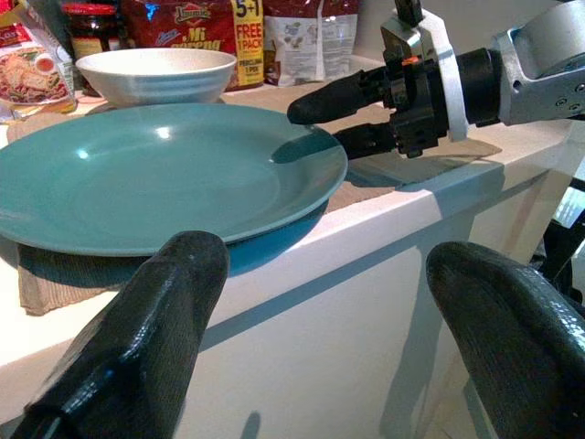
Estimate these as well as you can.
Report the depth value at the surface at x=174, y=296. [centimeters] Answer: About 7.0 cm
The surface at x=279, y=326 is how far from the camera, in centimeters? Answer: About 26.4 cm
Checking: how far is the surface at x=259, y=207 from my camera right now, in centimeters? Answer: About 25.2 cm
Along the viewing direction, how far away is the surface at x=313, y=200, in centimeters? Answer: About 21.4 cm
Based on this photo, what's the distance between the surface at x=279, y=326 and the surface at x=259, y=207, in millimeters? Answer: About 85 mm
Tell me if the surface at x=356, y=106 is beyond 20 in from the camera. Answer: No
